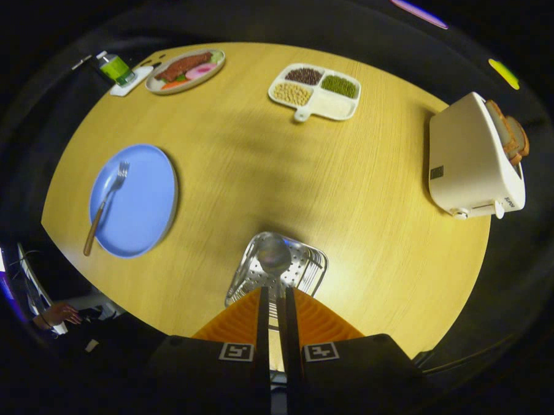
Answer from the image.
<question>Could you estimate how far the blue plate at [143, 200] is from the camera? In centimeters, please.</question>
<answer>I'd estimate 27.5 cm.</answer>
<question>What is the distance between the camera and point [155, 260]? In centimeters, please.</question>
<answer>Maybe 26.7 cm.</answer>
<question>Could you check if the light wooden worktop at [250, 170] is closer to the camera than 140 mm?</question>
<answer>no</answer>
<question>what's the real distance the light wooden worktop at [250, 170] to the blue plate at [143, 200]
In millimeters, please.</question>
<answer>Approximately 183 mm.</answer>
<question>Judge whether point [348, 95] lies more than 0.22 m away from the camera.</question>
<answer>yes</answer>
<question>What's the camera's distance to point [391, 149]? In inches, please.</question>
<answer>10.9 in, roughly.</answer>
